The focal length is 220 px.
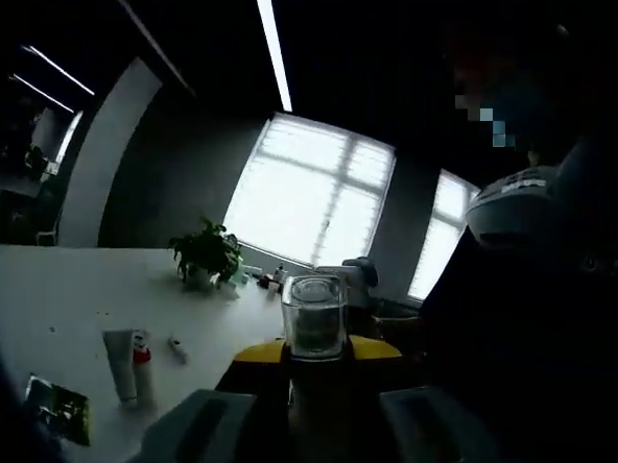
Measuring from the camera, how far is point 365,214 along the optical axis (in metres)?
2.587

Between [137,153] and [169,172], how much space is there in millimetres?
942

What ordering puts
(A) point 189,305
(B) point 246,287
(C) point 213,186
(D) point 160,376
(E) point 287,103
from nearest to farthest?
(D) point 160,376
(A) point 189,305
(B) point 246,287
(E) point 287,103
(C) point 213,186

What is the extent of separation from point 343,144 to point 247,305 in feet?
7.608

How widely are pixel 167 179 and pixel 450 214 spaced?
392.3cm

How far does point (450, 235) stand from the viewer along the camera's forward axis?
8.183 feet

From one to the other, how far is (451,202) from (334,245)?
1713 millimetres

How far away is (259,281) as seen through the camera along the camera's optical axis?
158.6 centimetres

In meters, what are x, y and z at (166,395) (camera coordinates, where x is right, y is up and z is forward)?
(-0.304, -0.337, 0.288)

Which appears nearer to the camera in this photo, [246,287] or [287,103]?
[246,287]

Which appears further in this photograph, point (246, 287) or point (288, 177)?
point (288, 177)

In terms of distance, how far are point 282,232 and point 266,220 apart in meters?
0.239

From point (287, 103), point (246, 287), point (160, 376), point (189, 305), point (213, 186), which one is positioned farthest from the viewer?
point (213, 186)

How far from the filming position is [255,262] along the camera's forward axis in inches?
100.57

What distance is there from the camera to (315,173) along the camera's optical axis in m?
2.652

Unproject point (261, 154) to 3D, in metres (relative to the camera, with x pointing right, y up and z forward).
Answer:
(-0.622, 0.997, 2.705)

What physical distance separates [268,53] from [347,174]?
5.527 ft

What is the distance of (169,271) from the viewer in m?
1.035

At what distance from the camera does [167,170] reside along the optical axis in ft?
8.574

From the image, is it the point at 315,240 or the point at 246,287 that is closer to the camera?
the point at 246,287

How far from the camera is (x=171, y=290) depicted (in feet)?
2.733

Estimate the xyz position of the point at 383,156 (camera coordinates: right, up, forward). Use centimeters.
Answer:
(95.2, 96.9, 261.6)

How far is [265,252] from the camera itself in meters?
2.564
